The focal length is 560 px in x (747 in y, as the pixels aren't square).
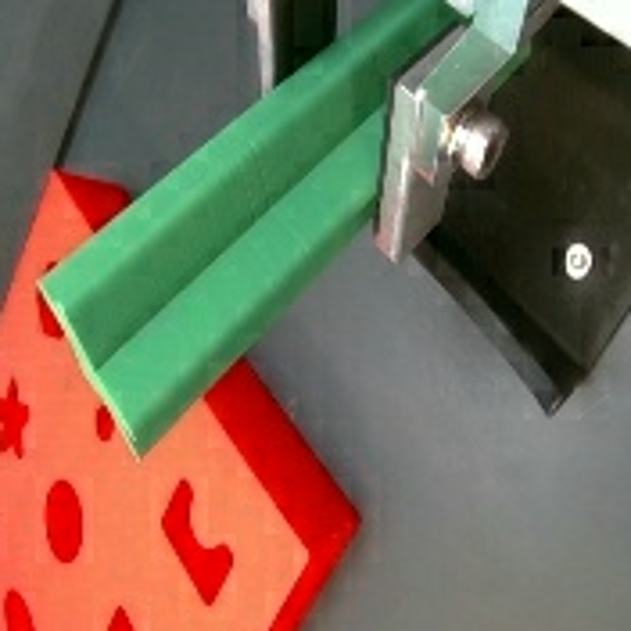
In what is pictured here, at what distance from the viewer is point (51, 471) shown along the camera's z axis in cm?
32.9

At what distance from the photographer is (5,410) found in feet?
1.179

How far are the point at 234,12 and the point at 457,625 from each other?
0.272m

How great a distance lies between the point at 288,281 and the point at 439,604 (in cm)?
18.3

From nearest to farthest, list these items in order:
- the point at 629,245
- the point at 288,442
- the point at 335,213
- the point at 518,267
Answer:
the point at 335,213, the point at 629,245, the point at 518,267, the point at 288,442

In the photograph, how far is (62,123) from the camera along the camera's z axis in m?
0.388

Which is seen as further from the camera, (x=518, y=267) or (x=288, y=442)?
(x=288, y=442)

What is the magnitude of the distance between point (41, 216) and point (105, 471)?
4.90 inches

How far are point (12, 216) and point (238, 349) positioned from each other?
356mm

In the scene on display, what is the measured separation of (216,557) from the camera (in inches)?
11.28

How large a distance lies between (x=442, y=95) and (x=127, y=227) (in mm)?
67

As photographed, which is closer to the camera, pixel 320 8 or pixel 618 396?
pixel 320 8

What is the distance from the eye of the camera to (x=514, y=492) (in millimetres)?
246

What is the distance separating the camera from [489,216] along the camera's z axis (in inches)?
9.56

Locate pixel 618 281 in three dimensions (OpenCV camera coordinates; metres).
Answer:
(0.118, -0.010, 0.218)

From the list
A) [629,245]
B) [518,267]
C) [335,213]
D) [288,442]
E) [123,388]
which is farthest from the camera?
[288,442]

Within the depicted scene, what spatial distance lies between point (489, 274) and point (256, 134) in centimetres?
14.6

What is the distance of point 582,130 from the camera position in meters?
0.224

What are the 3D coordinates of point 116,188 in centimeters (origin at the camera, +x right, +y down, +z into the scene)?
(-13.1, -6.3, 36.7)

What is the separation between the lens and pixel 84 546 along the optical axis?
1.031ft

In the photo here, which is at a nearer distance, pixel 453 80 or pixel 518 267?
pixel 453 80

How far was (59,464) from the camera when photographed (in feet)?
1.070

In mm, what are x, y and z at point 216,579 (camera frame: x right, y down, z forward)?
(-49, 97, 281)
